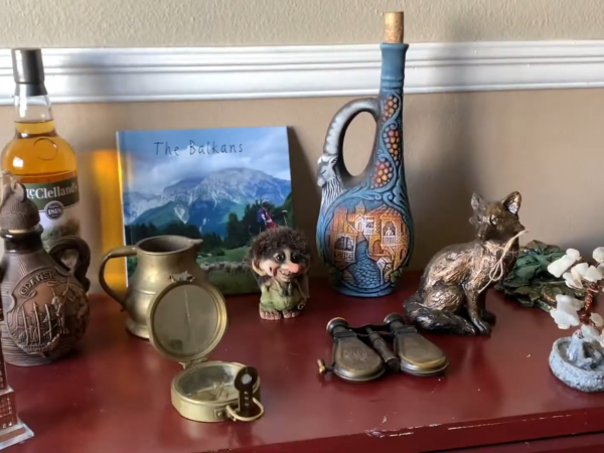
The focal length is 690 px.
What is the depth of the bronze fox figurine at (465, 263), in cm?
83.2
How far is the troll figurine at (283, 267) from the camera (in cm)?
85.1
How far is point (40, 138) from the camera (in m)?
0.867
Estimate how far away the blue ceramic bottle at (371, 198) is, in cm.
91.3
